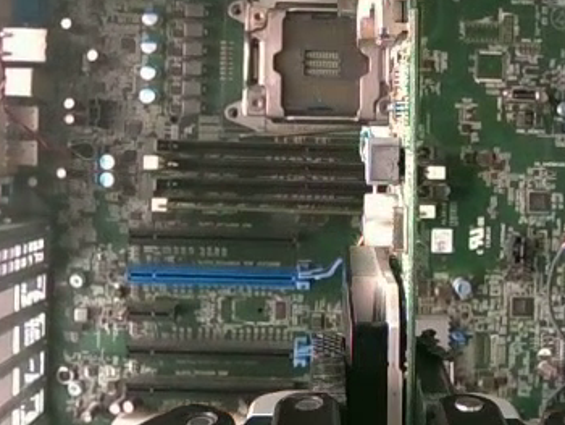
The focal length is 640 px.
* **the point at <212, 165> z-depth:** 34.7 centimetres.
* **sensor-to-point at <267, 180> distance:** 34.5 centimetres.
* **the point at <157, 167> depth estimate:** 33.3 centimetres.
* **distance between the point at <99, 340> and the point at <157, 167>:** 10.3 centimetres.
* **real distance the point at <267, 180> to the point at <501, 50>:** 14.6 centimetres.
